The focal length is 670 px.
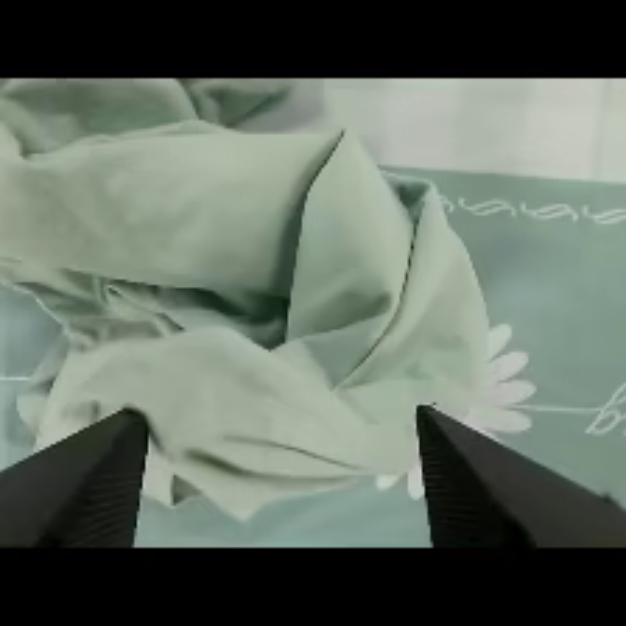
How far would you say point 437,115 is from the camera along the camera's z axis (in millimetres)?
368

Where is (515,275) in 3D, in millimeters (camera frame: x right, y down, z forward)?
(127, -28, 380)

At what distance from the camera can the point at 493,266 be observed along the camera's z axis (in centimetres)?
38.0

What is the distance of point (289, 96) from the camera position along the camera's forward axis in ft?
1.20

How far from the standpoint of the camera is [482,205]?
0.38m

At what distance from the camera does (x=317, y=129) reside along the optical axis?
36.6cm

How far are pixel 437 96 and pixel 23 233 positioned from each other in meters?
0.23

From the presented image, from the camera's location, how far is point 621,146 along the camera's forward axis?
372 millimetres

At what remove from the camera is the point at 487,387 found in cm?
38.8

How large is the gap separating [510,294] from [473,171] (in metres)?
0.07

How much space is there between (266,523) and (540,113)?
0.923 feet

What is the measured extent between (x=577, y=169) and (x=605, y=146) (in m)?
0.02

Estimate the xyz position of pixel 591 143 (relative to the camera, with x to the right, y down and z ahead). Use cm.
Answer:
(16.6, -10.0, 37.2)

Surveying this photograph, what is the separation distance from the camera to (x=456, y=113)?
1.208ft

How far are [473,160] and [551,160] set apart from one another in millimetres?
44

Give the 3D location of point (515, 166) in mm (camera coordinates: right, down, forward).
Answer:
(124, -88, 373)

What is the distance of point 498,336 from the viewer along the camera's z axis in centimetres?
38.5

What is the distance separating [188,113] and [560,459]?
29.0 cm
